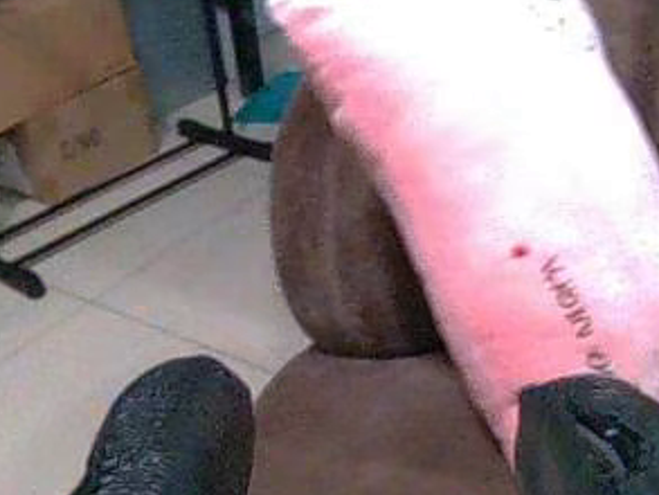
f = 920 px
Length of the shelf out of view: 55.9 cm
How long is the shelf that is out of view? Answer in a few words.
55.9 cm
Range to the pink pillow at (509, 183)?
607mm
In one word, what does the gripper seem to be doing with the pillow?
Handling
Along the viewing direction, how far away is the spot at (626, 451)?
77mm
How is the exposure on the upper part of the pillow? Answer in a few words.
Overexposed, washed out to white
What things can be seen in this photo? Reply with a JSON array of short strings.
["pink and white pillow", "brown padded seat", "two black gripper fingers", "cardboard boxes", "black metal frame", "teal object", "light tiled floor"]
